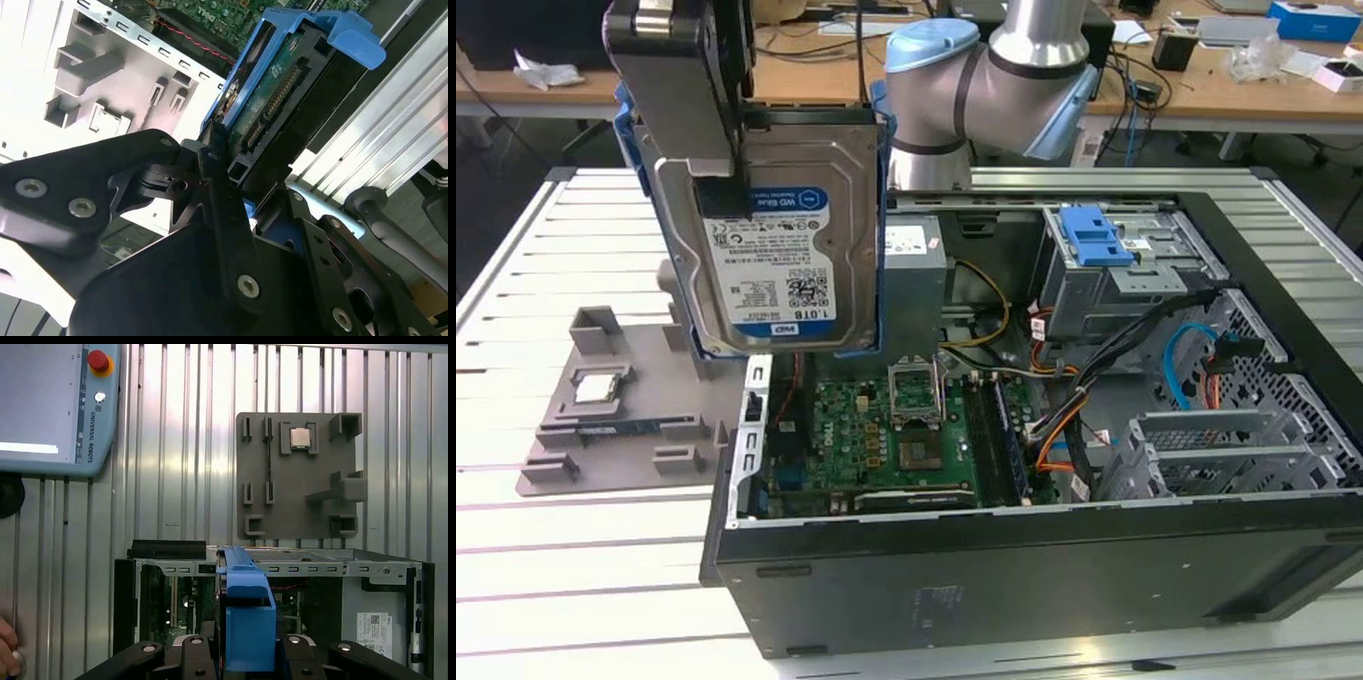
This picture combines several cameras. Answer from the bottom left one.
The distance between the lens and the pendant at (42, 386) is 44.0 cm.
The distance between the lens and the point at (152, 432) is 47.8 cm.
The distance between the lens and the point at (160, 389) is 48.0 cm.
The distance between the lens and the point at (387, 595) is 32.6 cm.
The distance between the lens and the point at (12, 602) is 46.3 cm.
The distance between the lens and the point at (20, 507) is 46.6 cm.
